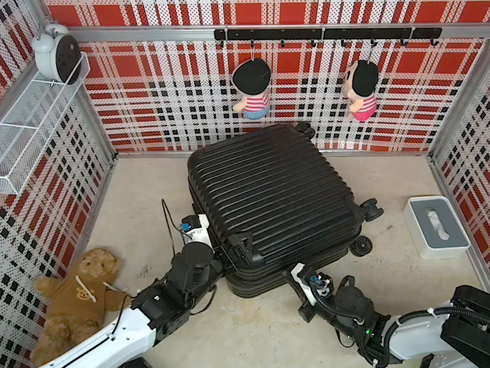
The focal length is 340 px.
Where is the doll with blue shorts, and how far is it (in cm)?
(250, 77), 93.9 cm
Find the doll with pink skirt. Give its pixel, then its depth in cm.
(362, 78), 97.6 cm
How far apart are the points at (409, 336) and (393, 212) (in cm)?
56.4
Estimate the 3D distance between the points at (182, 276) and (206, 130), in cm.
74.1
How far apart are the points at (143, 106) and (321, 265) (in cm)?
75.7
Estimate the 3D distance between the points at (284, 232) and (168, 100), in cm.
62.7
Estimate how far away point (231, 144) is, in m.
0.96
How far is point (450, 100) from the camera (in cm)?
111.3
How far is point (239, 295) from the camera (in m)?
0.88
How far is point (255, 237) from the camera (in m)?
0.77
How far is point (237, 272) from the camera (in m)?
0.69
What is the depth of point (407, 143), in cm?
125.4
